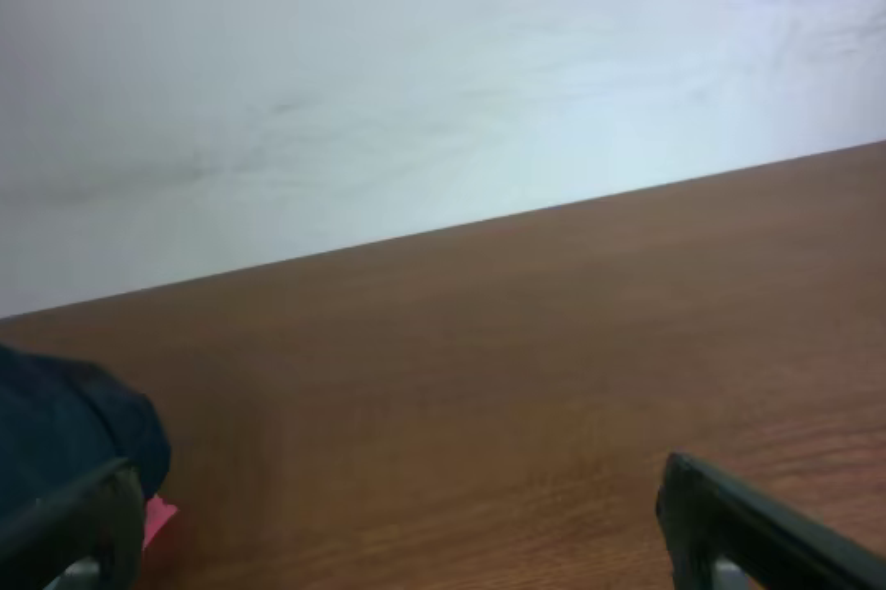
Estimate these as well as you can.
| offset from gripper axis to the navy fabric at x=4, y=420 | 0.175 m to the left, then 0.078 m down. |
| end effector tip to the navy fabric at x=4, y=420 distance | 0.222 m. |
